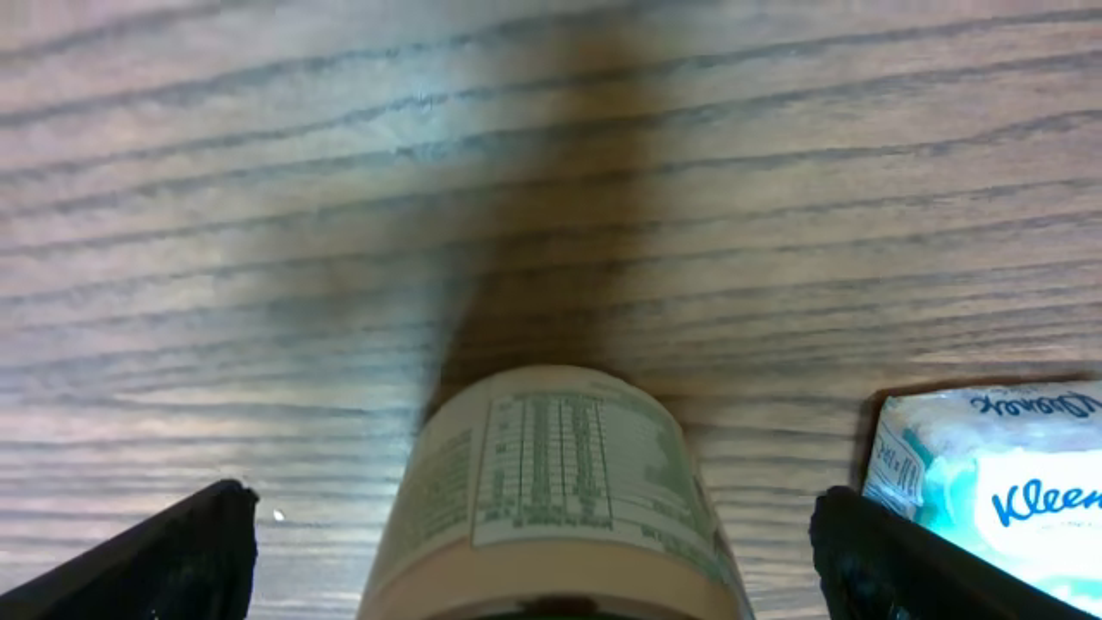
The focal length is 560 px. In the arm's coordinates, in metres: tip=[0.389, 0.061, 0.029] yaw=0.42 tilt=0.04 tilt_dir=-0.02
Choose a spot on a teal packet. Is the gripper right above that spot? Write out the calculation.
Teal packet: pixel (985, 462)
Going straight down, the gripper lands at: (540, 396)
Gap right in the image ≈ 0.084 m
Gap up in the image ≈ 0.001 m
Image right, in the arm's axes = (cos(yaw), sin(yaw)) = (cos(0.42), sin(0.42)) = (0.913, 0.408)
Image up, in the arm's axes = (-sin(yaw), cos(yaw)) = (-0.408, 0.913)
Move = gap right × image right + gap up × image up = 0.084 × (0.913, 0.408) + 0.001 × (-0.408, 0.913) = (0.076, 0.035) m
Target = tip + move = (0.389, 0.061) + (0.076, 0.035) = (0.465, 0.096) m
Distance to move = √(0.076² + 0.035²) = 0.084 m
Lined up (within 0.02 m)? 0.084 ≥ 0.02, so no
